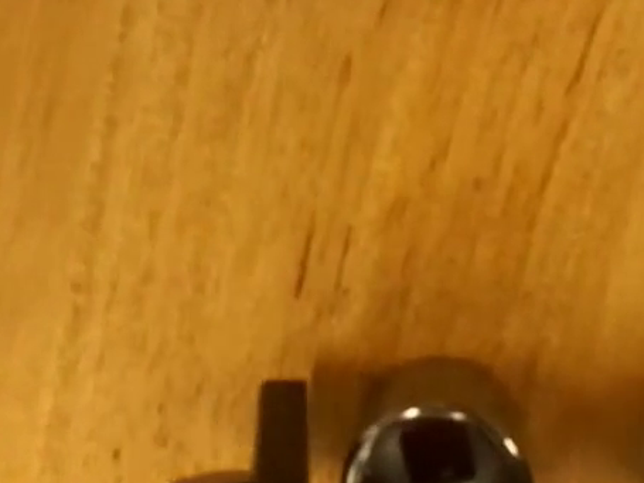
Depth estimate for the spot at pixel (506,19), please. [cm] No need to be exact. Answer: 17 cm
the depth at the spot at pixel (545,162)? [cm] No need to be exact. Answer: 17 cm
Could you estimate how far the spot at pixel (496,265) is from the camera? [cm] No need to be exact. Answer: 17 cm
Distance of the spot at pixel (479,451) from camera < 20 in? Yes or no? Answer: yes
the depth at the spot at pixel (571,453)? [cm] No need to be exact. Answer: 17 cm
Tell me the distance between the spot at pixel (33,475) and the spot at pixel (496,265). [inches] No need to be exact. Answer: 4 in
